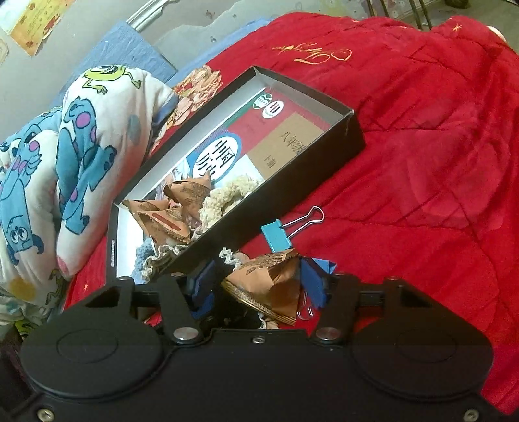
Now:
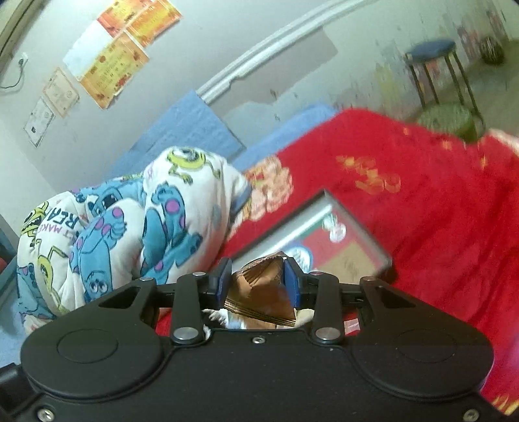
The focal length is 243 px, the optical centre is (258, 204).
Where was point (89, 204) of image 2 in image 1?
[13, 149]
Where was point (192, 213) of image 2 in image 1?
[104, 124]
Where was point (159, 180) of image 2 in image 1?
[72, 98]
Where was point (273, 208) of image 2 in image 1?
[198, 107]
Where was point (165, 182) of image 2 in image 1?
[78, 97]
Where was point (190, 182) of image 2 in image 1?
[104, 93]
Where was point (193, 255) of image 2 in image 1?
[107, 173]
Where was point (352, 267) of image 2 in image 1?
[293, 141]
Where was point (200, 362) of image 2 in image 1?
on the gripper
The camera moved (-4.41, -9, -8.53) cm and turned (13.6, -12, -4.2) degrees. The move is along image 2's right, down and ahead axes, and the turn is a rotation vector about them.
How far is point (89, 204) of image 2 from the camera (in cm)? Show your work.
In image 1: (13, 149)
Lens distortion: too large to triangulate
Depth by eye: about 67.9 cm
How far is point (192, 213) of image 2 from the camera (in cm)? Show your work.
In image 1: (104, 124)
Lens distortion: too large to triangulate
Depth by eye: about 52.4 cm
